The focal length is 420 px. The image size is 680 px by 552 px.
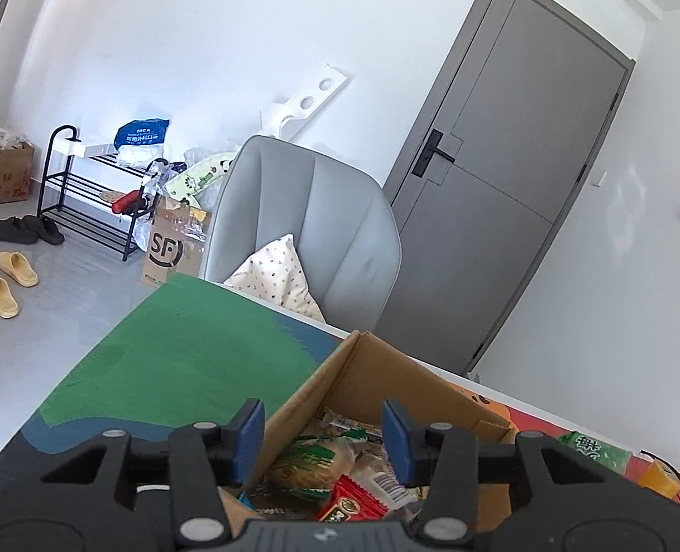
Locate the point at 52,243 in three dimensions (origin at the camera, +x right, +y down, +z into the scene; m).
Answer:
(-1.322, -0.177, 1.587)

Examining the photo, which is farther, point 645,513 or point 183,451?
point 183,451

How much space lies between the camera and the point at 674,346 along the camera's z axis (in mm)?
895

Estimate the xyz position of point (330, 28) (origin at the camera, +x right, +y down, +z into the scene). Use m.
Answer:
(-0.032, -1.075, 1.575)

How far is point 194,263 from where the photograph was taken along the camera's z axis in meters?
1.61

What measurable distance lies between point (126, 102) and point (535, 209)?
79.16 inches

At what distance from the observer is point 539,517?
0.06m

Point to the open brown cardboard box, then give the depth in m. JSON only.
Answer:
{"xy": [418, 382], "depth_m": 0.308}

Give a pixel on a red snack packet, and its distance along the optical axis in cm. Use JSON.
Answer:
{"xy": [349, 505], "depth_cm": 20.5}

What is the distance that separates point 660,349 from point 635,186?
2.341ft

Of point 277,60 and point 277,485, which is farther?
point 277,60

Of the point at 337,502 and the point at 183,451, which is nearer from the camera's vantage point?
the point at 183,451

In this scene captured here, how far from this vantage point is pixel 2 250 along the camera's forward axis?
4.496 feet

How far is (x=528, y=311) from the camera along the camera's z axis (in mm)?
1799

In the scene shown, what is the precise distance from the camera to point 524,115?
1.65 meters

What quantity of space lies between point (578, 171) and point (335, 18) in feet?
4.28

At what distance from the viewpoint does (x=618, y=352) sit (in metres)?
1.13

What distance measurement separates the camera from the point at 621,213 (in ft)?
4.48

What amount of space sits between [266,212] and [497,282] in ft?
4.76
